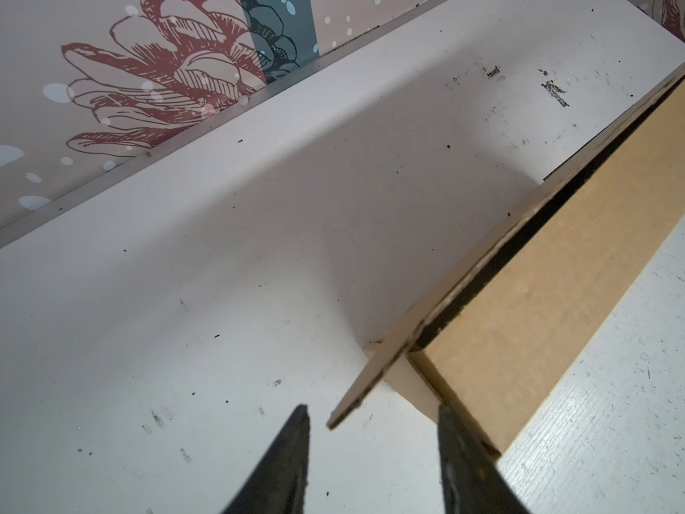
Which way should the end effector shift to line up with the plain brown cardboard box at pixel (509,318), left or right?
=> right
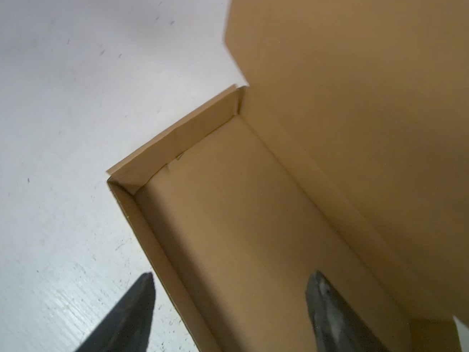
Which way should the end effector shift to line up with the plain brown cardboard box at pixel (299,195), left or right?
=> right
